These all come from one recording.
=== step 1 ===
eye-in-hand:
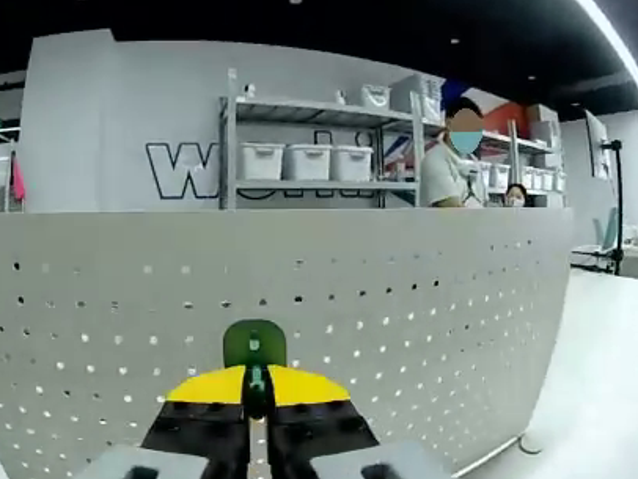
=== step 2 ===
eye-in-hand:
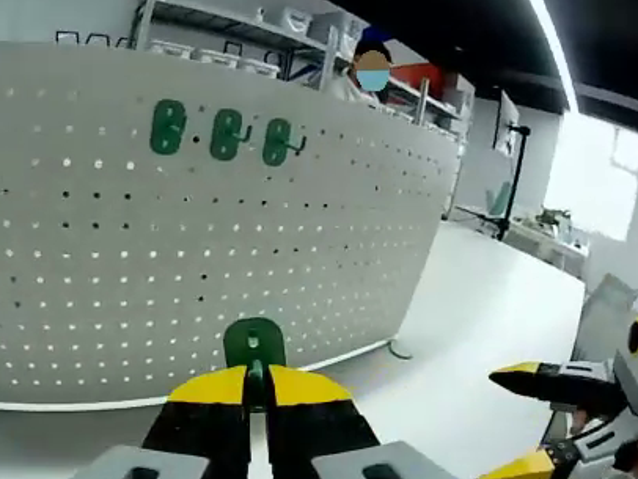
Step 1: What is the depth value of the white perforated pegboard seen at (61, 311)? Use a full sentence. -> In camera coordinates, the white perforated pegboard seen at (61, 311) has a depth of 0.6 ft.
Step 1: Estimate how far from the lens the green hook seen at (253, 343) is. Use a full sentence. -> Measured from the camera, the green hook seen at (253, 343) is 0.4 ft away.
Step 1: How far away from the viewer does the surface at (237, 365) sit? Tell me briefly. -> The surface at (237, 365) is at a depth of 0.4 ft.
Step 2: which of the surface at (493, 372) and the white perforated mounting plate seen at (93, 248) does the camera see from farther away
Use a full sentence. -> Depth comparison of the surface at (493, 372) and the white perforated mounting plate seen at (93, 248): the farther is the surface at (493, 372).
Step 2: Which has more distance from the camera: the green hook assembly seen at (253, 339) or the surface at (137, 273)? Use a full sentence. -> Between the surface at (137, 273) and the green hook assembly seen at (253, 339), the greater distance from the camera belongs to the surface at (137, 273).
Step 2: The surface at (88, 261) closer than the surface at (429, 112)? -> Yep.
